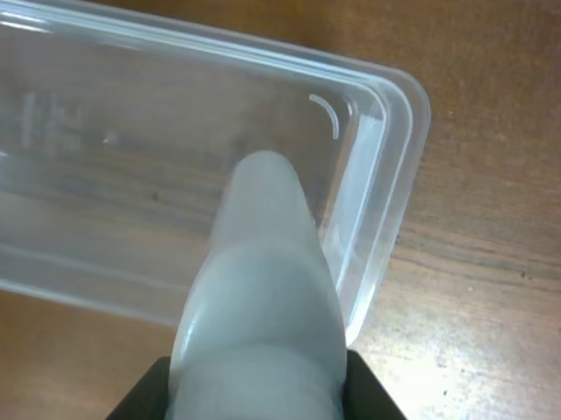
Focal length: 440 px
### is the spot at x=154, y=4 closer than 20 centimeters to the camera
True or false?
false

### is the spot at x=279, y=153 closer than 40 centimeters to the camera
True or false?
true

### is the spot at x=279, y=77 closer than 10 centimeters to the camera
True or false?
false

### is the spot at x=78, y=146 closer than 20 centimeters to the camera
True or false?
false

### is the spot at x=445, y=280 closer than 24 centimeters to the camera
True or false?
false

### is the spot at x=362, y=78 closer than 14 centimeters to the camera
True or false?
false

